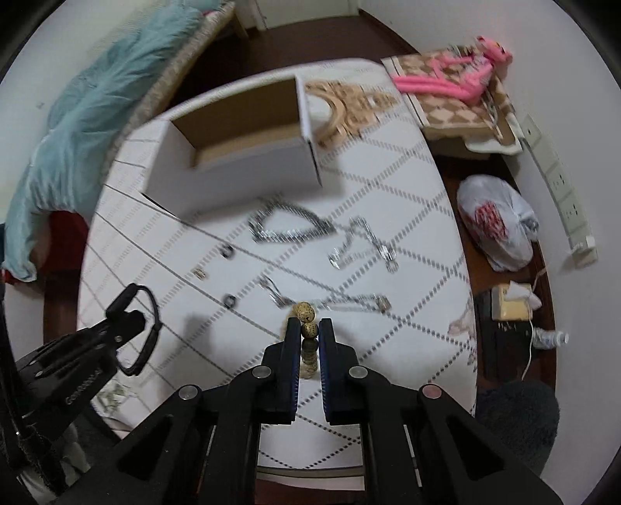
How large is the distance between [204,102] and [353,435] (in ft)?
1.30

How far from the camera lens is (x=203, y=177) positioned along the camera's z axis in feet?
0.67

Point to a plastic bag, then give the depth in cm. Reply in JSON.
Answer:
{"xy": [497, 225], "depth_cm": 44.1}

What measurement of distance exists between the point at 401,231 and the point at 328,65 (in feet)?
1.09

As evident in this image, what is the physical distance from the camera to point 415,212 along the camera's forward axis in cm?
21.3

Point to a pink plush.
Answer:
(454, 78)

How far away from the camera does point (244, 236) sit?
0.788 ft

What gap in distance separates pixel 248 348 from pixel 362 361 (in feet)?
0.34

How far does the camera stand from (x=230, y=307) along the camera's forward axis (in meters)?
0.22

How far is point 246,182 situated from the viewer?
0.728ft

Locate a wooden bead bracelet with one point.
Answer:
(307, 323)

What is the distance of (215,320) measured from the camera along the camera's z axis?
0.22 m

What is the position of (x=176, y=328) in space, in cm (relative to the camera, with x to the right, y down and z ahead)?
(-14.5, 7.1, 22.8)

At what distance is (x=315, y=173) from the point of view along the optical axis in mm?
216

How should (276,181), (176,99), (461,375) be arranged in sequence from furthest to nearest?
(176,99), (276,181), (461,375)

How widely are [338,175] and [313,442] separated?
0.867 ft

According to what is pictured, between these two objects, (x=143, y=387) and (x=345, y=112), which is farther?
(x=345, y=112)

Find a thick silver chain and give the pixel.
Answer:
(287,227)

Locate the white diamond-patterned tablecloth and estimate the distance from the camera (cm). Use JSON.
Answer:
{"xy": [408, 202], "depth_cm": 21.7}

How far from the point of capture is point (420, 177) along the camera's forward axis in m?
0.22

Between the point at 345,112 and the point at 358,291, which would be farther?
the point at 345,112

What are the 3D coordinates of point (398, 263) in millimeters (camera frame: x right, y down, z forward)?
(80, -1, 204)

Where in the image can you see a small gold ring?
(199, 273)
